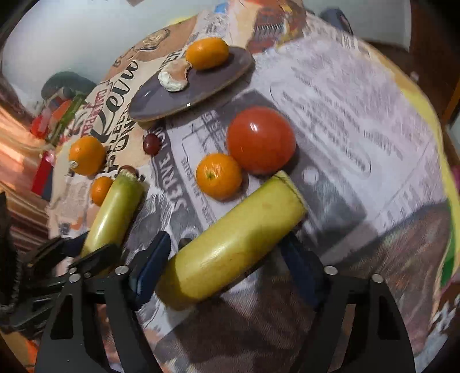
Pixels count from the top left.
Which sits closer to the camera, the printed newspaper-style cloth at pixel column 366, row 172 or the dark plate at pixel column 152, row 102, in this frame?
printed newspaper-style cloth
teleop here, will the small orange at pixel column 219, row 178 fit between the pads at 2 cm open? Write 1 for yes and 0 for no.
0
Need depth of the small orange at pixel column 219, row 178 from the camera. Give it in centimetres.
12
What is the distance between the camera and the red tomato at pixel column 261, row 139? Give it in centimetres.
10
